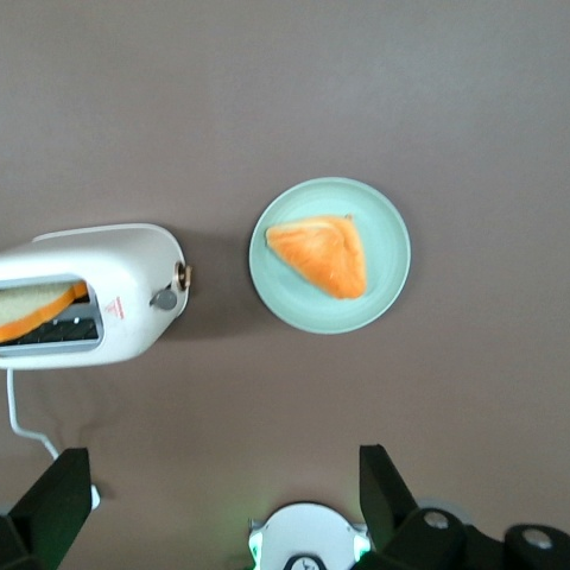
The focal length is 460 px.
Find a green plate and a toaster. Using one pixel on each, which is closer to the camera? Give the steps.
Green plate: at (291, 297), depth ≈ 60.7 cm
Toaster: at (132, 270), depth ≈ 47.2 cm
Depths: 47.2 < 60.7
Answer: toaster
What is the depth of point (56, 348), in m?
0.504
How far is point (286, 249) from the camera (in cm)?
56.3
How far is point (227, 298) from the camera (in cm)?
63.1
